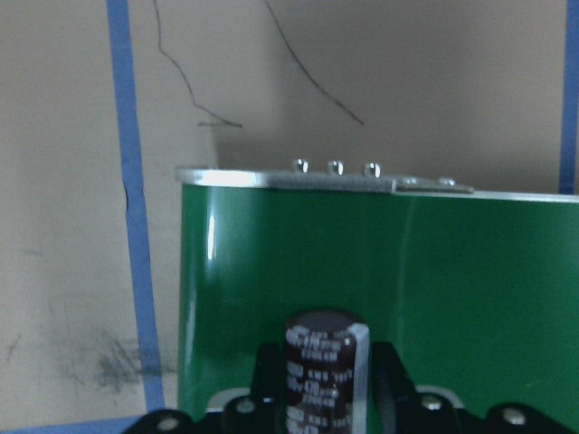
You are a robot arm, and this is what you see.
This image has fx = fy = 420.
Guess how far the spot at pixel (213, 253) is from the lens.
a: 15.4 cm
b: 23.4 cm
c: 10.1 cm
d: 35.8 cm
a
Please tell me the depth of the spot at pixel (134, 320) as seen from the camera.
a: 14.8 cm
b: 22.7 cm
b
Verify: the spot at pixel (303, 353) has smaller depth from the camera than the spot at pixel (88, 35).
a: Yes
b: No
a
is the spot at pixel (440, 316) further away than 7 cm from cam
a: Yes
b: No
a
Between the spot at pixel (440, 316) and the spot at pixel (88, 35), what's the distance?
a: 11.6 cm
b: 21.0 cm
b
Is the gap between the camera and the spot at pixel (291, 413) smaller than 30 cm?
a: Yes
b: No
a
